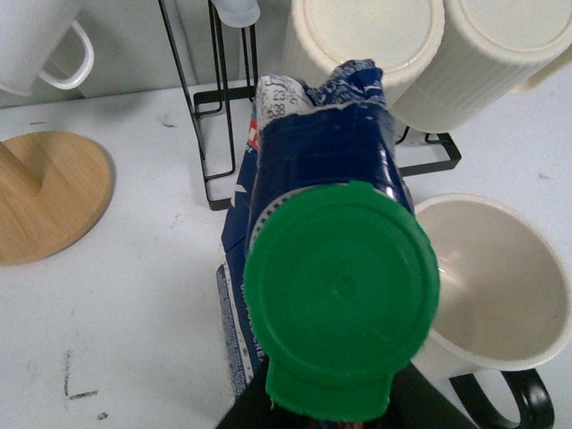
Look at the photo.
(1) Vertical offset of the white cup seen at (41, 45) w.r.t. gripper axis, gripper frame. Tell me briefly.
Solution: 5.5cm up in the wrist view.
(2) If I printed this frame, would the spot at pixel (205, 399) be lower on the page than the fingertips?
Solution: Yes.
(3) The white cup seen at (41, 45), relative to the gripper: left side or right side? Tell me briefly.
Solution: Left, I think.
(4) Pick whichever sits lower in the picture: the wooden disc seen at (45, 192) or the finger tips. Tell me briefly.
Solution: In the picture, the finger tips appear lower than the wooden disc seen at (45, 192).
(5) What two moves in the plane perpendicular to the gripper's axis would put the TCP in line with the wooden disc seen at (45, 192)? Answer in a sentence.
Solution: Move the gripper 20.0cm to the left and 5.2cm down.
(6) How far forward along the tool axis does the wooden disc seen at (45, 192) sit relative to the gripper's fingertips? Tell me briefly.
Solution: Approximately 17.7cm.
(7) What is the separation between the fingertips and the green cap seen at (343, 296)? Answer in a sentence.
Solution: I'd put it at 4.5cm.
